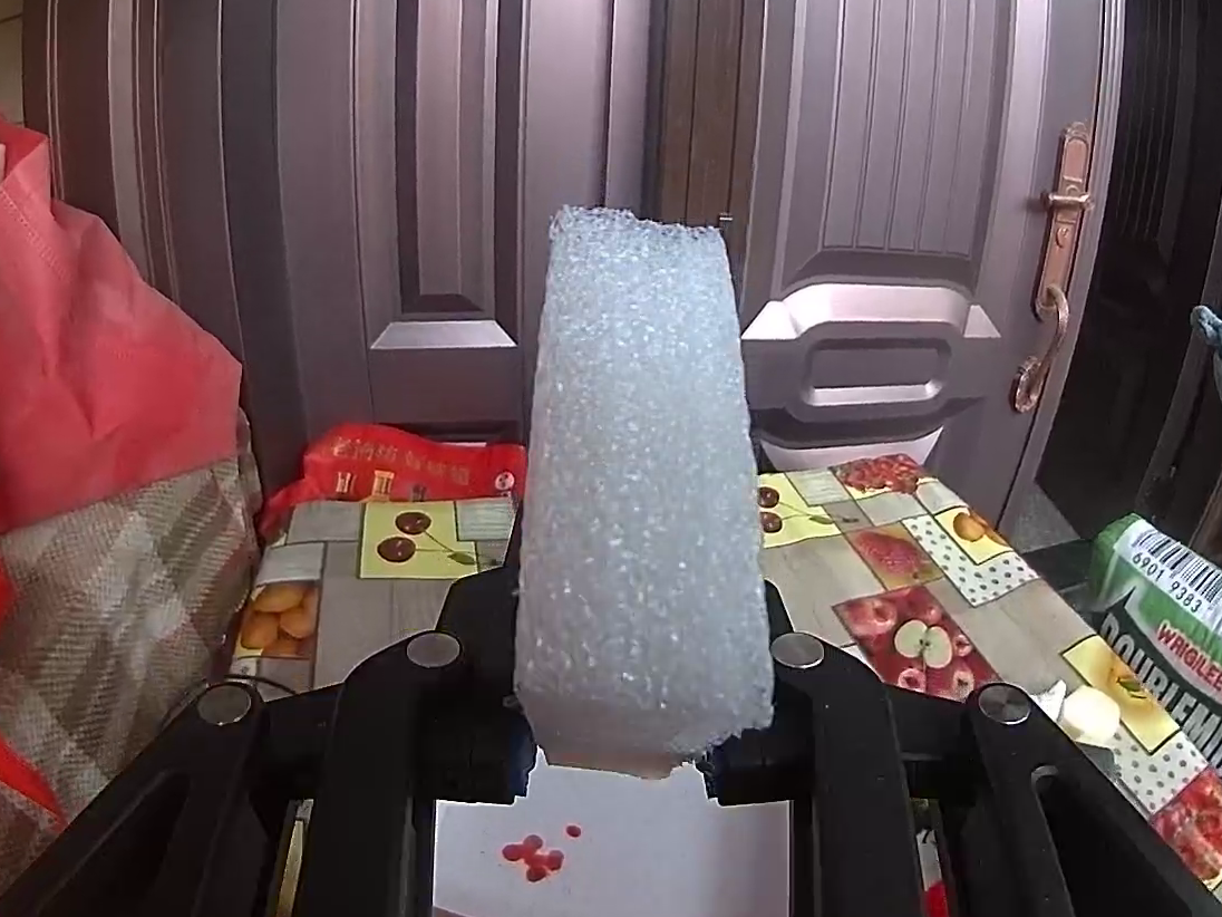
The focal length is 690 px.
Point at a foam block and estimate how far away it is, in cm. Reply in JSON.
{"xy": [645, 643], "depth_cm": 7.2}
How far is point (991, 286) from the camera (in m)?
1.072
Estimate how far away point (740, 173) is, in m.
0.796
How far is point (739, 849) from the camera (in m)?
0.393
